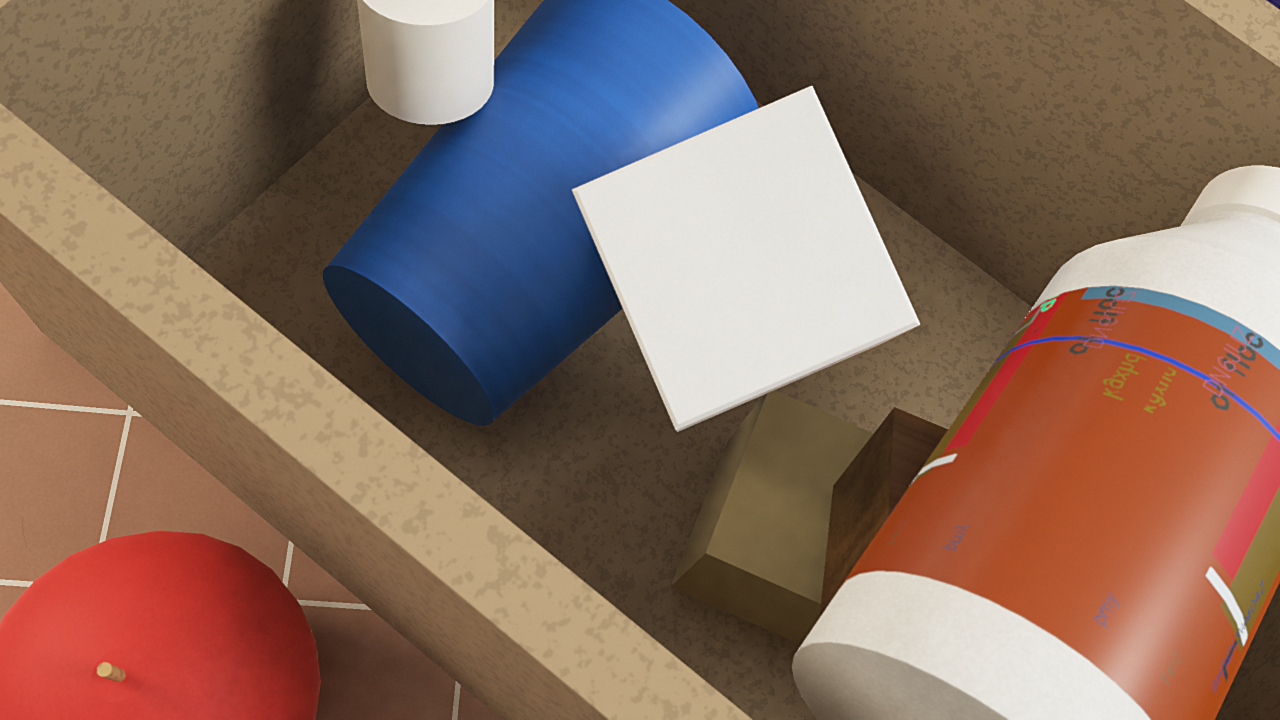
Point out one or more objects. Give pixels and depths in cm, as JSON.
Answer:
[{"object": "cap", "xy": [428, 57], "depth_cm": 24.9}]

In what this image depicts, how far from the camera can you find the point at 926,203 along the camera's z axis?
34.3 centimetres

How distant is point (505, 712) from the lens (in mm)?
266

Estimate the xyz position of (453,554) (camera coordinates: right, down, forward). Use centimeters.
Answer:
(-2.8, 3.0, 17.8)

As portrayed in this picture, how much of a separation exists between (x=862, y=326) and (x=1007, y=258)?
0.144 meters

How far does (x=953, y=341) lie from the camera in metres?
0.339

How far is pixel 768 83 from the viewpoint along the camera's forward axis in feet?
1.142

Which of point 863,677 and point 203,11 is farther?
point 203,11

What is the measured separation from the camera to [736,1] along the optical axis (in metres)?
0.330

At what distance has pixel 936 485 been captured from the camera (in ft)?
0.665

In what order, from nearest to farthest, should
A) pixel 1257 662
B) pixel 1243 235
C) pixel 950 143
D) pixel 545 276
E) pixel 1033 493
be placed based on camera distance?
pixel 1033 493 → pixel 1243 235 → pixel 545 276 → pixel 1257 662 → pixel 950 143

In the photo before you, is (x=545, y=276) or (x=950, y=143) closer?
(x=545, y=276)

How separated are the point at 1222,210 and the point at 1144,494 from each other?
0.090m

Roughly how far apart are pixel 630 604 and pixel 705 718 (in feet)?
0.402

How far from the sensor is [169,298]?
185 millimetres

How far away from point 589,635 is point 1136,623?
0.271ft

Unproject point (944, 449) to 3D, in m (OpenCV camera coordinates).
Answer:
(0.055, 0.016, 0.212)

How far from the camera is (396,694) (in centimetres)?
28.4
